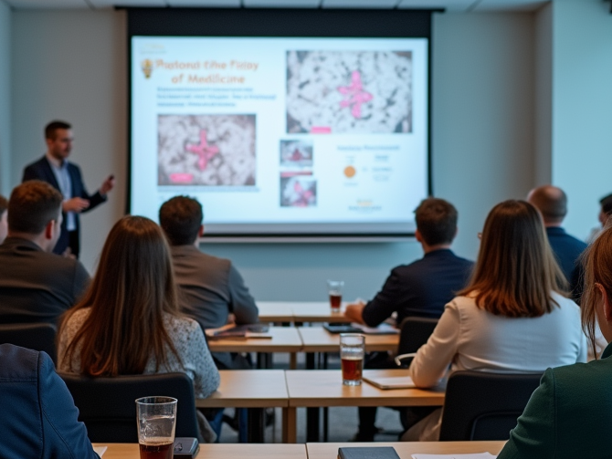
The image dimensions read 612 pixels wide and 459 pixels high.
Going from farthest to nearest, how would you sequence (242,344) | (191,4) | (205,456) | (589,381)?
1. (191,4)
2. (242,344)
3. (205,456)
4. (589,381)

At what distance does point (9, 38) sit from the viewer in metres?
7.53

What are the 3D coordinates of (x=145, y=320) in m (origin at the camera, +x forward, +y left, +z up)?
(2.38, 0.45, -0.25)

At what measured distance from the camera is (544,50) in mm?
7540

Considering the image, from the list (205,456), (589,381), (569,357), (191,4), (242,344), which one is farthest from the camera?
(191,4)

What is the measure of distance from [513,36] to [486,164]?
1205 mm

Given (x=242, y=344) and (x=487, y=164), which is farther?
(x=487, y=164)

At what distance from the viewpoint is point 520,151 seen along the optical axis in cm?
787

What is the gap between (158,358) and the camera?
2.37m

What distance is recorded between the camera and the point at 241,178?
7487 mm

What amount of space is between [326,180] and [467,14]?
2032mm

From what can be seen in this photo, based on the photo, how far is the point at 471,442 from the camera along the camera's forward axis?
6.83 ft

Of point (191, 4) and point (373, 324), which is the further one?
point (191, 4)

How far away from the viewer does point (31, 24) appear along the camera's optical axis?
7.57m

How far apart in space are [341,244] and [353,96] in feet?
4.35

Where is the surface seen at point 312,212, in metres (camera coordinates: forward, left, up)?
(7.52, -0.06, 0.15)

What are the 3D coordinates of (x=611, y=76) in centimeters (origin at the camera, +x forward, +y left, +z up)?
(729, -261, 131)

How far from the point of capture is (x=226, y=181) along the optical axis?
7.47m

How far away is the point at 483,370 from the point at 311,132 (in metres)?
5.32

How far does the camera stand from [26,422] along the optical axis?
1.38m

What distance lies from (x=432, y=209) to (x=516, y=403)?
4.88ft

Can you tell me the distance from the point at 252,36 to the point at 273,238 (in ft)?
5.85

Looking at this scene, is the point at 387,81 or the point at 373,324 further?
the point at 387,81
